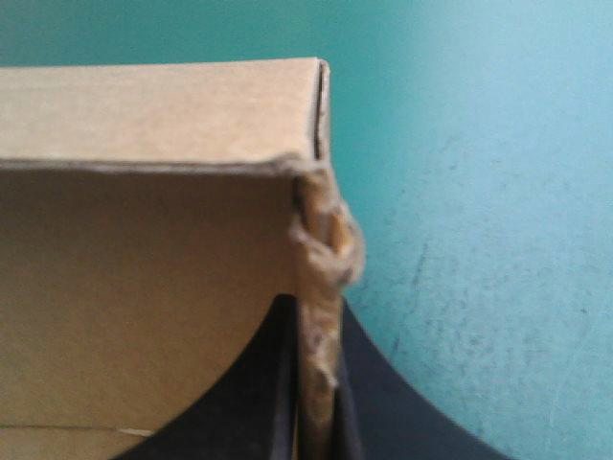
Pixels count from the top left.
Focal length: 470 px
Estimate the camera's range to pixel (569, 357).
Roughly 205 millimeters from the viewpoint.
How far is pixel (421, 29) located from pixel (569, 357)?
It's about 212 millimeters.
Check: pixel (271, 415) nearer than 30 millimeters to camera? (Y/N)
N.
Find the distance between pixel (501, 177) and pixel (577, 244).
Approximately 48 millimeters.
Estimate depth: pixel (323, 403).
Approximately 83 millimeters.
